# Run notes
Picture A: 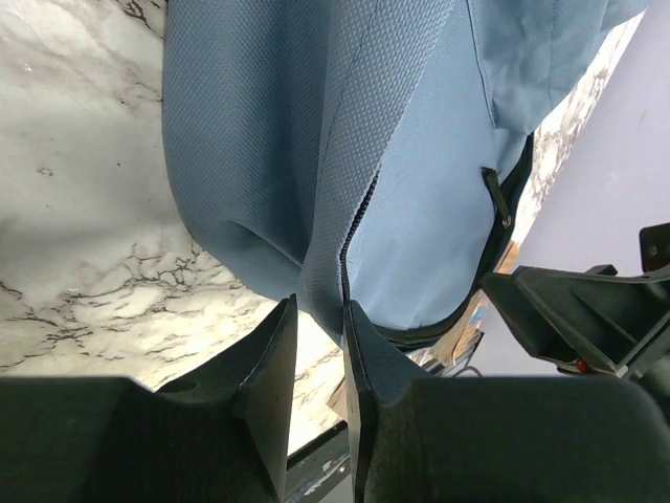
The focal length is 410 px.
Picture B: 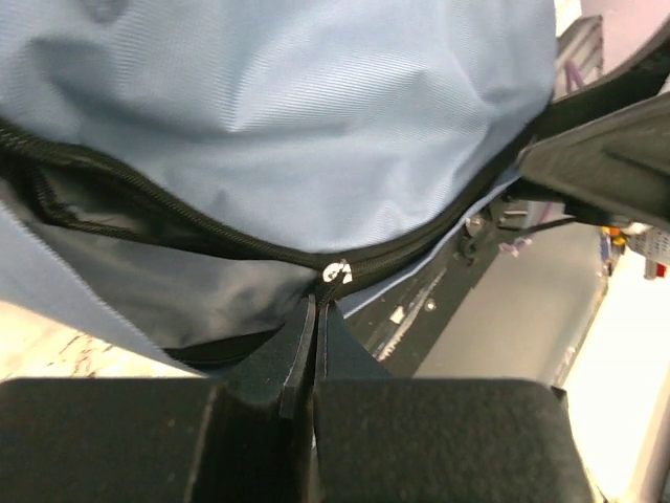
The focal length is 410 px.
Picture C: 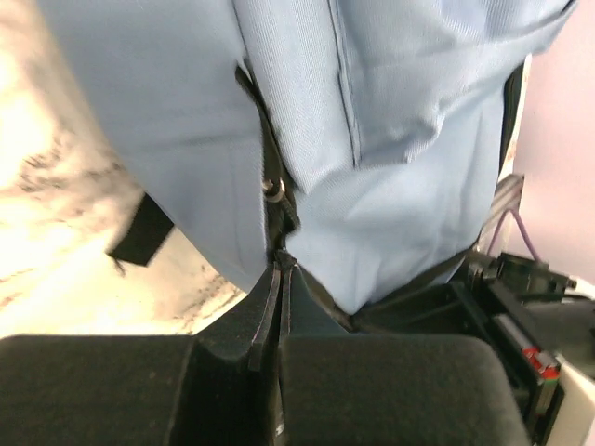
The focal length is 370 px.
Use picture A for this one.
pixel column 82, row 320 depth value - 5.7 in
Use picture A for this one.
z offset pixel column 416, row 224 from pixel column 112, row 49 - 5.9 in
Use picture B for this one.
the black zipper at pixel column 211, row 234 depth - 5.8 in
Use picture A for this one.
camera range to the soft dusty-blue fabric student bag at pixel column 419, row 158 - 9.6 in
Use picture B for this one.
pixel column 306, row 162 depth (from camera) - 6.6 in
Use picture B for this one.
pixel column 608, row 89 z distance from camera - 9.4 in
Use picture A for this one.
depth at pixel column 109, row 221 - 5.4 in
